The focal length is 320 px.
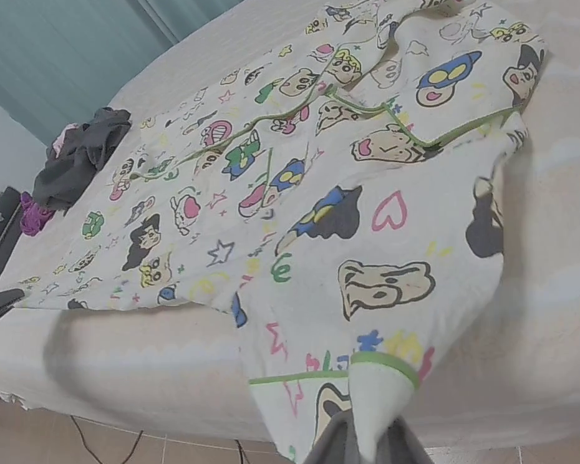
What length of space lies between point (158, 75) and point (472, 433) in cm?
130.3

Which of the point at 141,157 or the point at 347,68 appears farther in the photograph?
the point at 141,157

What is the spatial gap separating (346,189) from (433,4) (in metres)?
0.253

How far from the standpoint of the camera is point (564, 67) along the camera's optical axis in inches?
6.65

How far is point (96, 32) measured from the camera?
1.612 metres

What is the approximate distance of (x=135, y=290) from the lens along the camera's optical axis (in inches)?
10.94

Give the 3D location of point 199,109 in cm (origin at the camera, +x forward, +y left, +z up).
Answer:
(50.1, 14.7, 19.2)

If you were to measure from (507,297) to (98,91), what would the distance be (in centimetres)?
243.0

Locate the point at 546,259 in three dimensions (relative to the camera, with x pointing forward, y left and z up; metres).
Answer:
(0.120, -0.118, -0.012)

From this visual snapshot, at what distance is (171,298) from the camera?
0.800 ft

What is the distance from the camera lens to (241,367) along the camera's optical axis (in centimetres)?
19.2

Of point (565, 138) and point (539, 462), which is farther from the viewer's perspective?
point (539, 462)

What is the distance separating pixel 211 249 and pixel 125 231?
18.1 centimetres

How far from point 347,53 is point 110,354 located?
0.375 m

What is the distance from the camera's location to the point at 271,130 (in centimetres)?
31.2

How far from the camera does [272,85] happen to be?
16.03 inches

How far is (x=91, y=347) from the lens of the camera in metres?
0.308

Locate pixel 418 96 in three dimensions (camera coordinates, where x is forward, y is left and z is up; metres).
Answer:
(0.205, -0.087, 0.096)

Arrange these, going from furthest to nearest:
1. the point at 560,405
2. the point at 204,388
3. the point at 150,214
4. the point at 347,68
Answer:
the point at 150,214, the point at 347,68, the point at 204,388, the point at 560,405

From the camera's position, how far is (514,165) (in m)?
0.153

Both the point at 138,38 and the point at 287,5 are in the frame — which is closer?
the point at 287,5

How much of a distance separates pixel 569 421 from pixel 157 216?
40.7cm

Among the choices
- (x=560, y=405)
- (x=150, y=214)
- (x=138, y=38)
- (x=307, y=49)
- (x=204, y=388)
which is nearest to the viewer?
(x=560, y=405)
